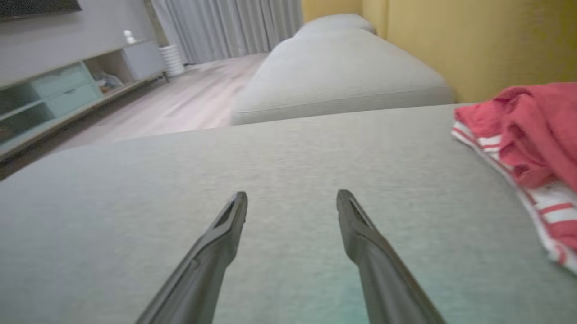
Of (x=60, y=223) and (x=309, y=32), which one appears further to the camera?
(x=309, y=32)

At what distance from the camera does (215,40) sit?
327.9cm

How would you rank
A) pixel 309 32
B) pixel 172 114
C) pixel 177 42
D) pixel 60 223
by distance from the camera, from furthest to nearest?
pixel 177 42 → pixel 172 114 → pixel 309 32 → pixel 60 223

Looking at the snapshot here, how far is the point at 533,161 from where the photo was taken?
0.494 ft

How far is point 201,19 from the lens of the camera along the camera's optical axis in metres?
3.139

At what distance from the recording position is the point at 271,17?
3016 mm

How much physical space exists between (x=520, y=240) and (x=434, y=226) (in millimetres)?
52

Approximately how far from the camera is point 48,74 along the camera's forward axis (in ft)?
4.962

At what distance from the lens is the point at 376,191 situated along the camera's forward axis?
0.189 meters

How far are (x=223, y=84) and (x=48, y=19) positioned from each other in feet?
4.973

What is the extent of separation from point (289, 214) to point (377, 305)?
122 mm

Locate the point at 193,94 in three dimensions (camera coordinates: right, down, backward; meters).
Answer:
(-0.894, -0.803, -2.063)

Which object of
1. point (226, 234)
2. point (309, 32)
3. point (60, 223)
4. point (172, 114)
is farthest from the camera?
point (172, 114)

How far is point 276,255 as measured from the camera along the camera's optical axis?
6.19 inches

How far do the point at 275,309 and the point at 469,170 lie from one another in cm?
19.8

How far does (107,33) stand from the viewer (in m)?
2.237

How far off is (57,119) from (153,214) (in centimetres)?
213.7

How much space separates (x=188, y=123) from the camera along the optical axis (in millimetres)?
1478

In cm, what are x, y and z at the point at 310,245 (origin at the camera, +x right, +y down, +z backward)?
(1.5, 4.7, -15.9)

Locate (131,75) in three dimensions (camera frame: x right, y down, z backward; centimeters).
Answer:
(-160.7, -106.9, -222.5)

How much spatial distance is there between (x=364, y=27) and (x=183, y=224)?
1639 mm

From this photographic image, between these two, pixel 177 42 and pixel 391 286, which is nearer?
pixel 391 286

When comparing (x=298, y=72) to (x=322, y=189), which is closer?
(x=322, y=189)
